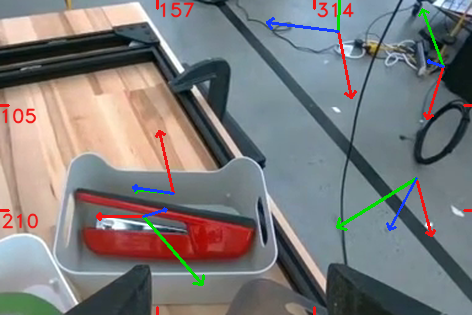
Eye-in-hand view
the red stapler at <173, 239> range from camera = 15.9 inches
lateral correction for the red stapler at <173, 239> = left
